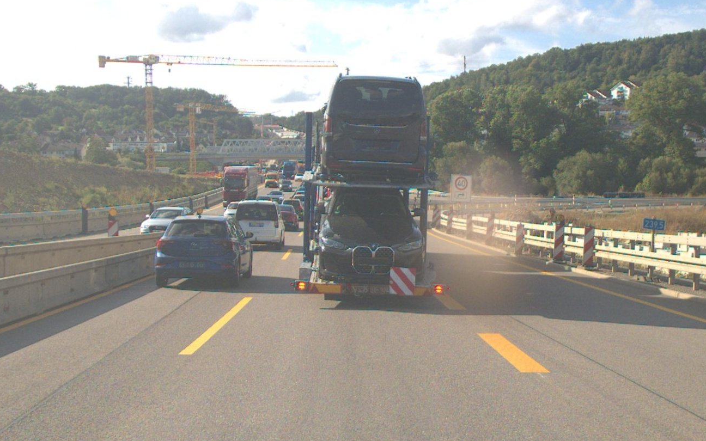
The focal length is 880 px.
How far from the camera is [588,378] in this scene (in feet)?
27.5

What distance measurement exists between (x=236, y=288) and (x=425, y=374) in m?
9.88

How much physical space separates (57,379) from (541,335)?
20.2 ft

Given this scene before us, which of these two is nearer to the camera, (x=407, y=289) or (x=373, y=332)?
(x=373, y=332)

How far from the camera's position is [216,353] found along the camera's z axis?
9.87 m

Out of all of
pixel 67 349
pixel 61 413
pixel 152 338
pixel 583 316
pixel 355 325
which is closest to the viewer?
pixel 61 413

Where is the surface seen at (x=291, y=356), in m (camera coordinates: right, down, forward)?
(-0.68, 1.44, 9.78)

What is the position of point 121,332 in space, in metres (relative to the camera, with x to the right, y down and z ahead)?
(-2.97, 1.38, 11.40)

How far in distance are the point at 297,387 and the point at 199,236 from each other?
10.1 m

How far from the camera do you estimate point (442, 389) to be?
7.85 m

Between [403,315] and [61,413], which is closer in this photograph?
[61,413]

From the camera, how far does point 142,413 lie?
23.1 ft

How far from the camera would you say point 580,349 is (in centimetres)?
1037

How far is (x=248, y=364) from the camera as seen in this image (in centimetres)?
915

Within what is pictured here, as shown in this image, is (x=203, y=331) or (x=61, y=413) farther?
(x=203, y=331)

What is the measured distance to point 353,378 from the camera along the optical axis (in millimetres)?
8400

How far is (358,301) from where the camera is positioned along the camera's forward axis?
1515 centimetres

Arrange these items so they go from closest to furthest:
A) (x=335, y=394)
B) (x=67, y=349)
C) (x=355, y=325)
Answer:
(x=335, y=394) < (x=67, y=349) < (x=355, y=325)

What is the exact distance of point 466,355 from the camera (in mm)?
9917

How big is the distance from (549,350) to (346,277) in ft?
18.8

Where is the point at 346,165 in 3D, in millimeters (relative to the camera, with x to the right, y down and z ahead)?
(-105, -894, 14998)

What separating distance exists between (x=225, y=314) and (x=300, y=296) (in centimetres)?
300

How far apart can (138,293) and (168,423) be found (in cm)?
1046
